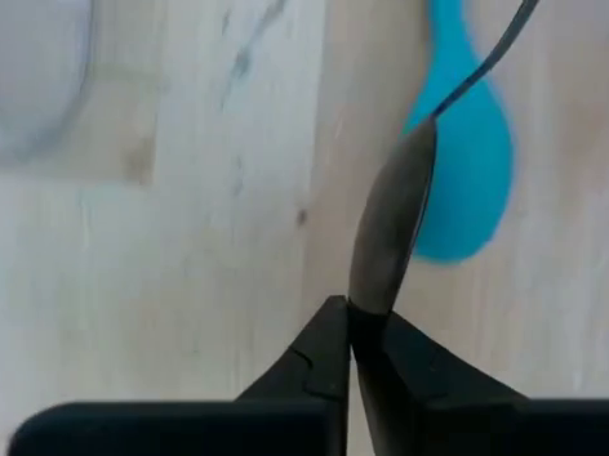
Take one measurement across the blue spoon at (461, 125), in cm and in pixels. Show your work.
Actual size: about 6.7 cm
Opposite edges: (443, 262), (472, 46)
Apparent size = sqrt((472 - 443)^2 + (262 - 46)^2) = 218 px
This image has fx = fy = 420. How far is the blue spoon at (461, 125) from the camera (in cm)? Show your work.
Depth = focal length * actual size / apparent size = 420 * 6.7 / 218 = 12.9 cm
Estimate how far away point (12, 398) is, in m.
0.119
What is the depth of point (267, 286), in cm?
12.4
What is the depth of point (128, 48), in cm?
12.0
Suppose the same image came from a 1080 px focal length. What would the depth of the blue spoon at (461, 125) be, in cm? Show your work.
Depth = focal length * actual size / apparent size = 1080 * 6.7 / 218 = 33.2 cm
